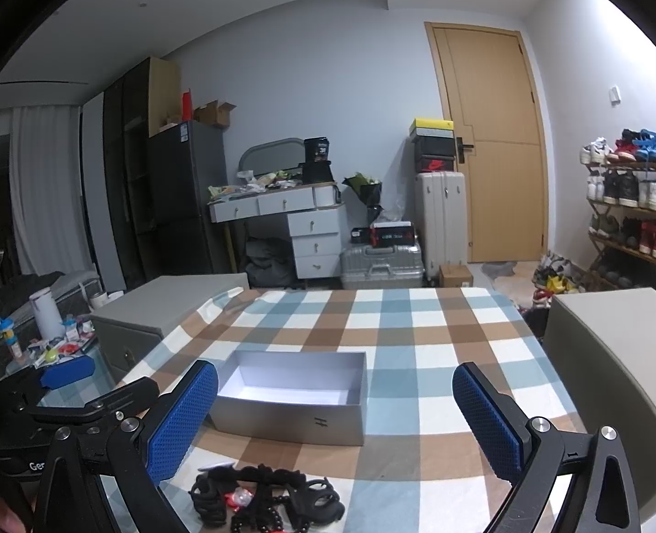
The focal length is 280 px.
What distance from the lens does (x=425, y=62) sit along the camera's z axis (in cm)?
174.1

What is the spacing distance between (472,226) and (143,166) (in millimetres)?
2940

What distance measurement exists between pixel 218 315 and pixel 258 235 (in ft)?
5.964

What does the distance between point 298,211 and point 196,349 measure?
4.751ft

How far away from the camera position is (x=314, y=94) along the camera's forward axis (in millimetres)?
2007

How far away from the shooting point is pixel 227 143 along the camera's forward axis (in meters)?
2.264

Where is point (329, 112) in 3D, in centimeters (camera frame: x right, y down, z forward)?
(0.1, -124.6, 203.0)

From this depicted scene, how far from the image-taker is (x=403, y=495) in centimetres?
18.6

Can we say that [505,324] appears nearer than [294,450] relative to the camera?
No

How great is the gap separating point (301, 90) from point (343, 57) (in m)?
0.458

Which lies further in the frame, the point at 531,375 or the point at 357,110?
the point at 357,110

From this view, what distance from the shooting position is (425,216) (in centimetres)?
163.8

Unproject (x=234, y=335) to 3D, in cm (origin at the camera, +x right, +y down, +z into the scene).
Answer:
(-19.2, 13.8, 54.2)

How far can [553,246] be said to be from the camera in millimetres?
1877

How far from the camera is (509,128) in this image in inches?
68.75

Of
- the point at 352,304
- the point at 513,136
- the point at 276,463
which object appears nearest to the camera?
the point at 276,463

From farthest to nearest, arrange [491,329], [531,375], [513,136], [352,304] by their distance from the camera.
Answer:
[513,136] > [352,304] > [491,329] > [531,375]

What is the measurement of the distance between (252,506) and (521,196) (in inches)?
99.06

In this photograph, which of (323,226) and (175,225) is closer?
(323,226)

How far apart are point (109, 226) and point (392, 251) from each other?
276.9cm

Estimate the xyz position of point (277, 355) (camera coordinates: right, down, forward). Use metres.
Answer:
(-0.065, 0.114, 0.350)

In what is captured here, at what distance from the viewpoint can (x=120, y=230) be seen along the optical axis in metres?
2.281

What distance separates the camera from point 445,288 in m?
0.637
